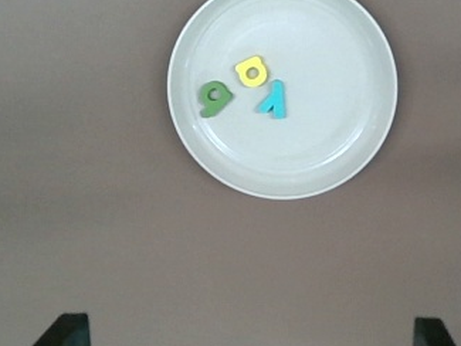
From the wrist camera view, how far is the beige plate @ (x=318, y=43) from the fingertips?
0.347 meters
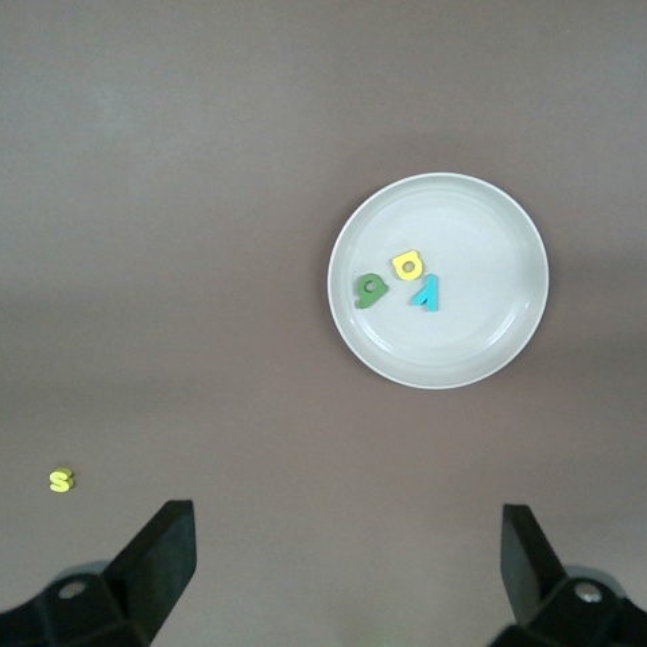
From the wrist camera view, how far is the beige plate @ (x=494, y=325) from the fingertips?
0.356 meters
